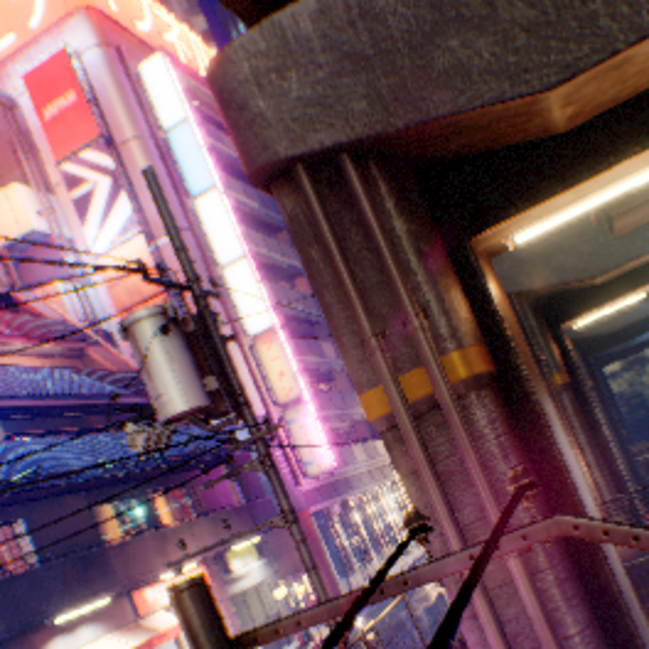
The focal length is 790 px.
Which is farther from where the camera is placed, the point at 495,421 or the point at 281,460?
the point at 281,460

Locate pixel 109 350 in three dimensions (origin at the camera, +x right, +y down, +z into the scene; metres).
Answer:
(-8.48, 1.27, 32.59)

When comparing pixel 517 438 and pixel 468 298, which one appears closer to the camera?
pixel 517 438

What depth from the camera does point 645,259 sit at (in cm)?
2136

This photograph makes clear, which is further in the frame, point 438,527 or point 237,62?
point 237,62

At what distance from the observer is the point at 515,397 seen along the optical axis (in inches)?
372

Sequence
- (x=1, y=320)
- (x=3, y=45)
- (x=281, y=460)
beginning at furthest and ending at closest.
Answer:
(x=3, y=45)
(x=281, y=460)
(x=1, y=320)

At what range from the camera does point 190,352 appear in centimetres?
1204

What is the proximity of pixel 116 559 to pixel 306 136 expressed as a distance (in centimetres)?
1508

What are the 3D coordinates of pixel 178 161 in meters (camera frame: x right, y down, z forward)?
(-6.52, -7.15, 38.50)

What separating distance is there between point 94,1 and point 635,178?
3477 centimetres

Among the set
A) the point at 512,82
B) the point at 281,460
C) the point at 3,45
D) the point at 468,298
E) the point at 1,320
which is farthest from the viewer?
the point at 3,45

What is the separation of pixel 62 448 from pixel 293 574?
14.3 m

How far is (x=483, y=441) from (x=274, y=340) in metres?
27.6

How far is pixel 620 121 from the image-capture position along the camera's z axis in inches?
366

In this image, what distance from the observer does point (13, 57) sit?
3985cm

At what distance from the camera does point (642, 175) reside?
9832 millimetres

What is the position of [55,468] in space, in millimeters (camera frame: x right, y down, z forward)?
(-6942, 3871, 20829)

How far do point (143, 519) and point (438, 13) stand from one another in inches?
799

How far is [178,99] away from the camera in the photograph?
38717mm

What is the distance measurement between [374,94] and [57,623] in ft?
52.5

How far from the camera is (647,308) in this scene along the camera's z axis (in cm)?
4099

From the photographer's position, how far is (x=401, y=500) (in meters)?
47.0
